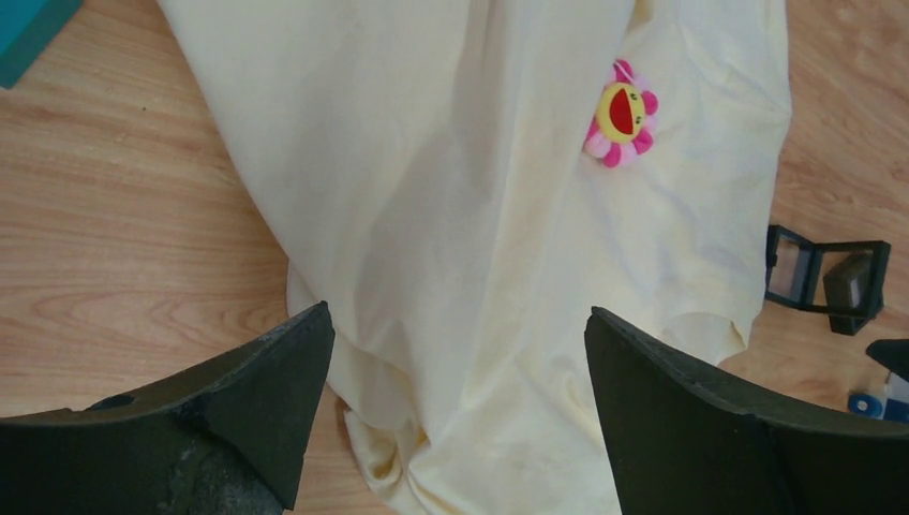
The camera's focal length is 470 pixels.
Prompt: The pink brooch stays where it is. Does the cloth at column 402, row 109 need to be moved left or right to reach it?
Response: right

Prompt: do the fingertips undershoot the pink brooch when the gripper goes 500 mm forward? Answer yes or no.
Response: no

